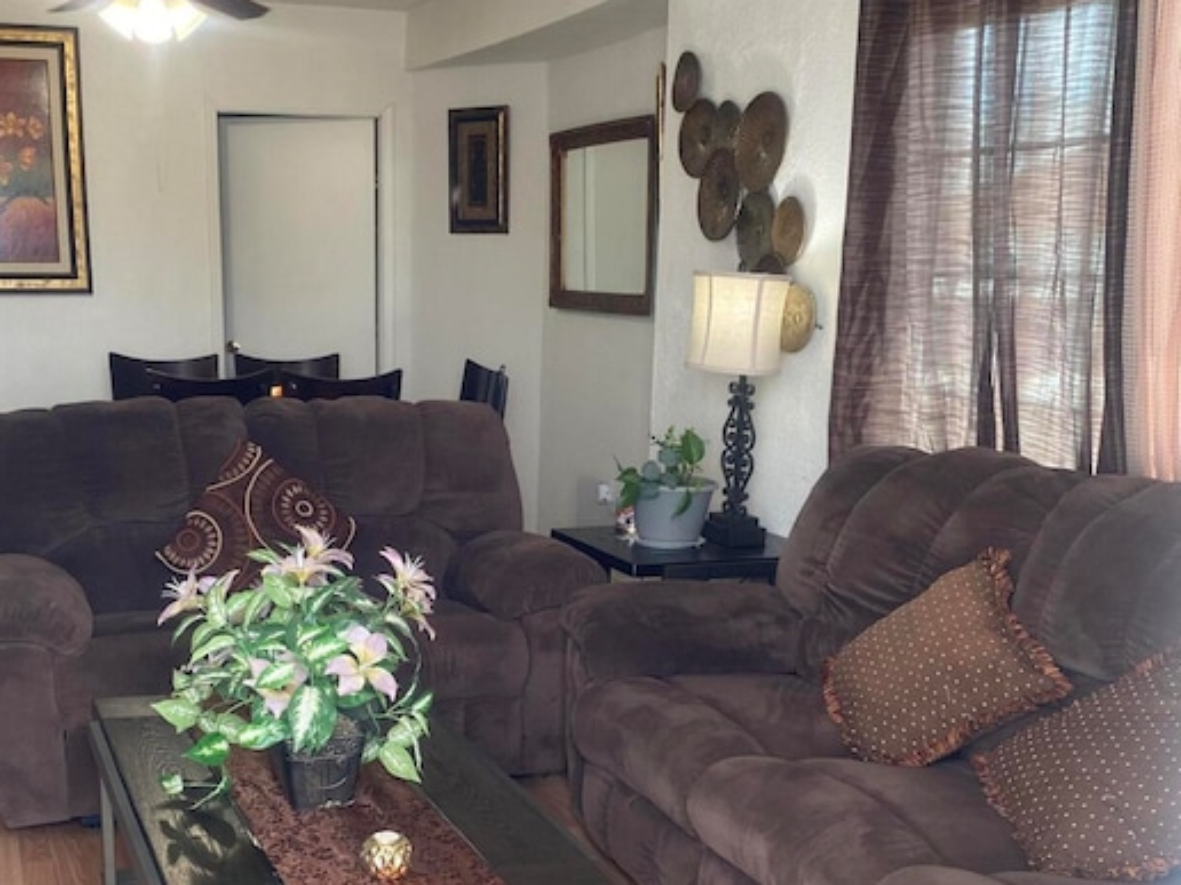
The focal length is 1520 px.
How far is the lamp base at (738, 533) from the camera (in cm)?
426.2
